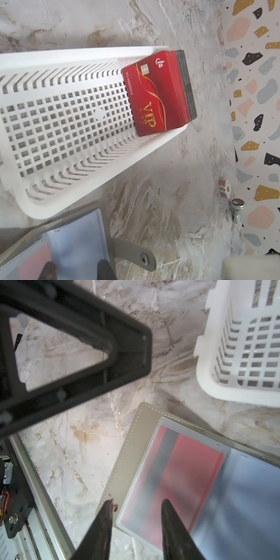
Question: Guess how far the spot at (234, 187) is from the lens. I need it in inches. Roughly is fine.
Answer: 25 inches

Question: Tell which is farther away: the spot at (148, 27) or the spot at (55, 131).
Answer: the spot at (148, 27)

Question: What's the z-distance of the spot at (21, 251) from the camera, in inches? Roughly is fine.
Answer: 6 inches

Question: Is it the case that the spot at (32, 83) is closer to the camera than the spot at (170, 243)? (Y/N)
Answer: Y

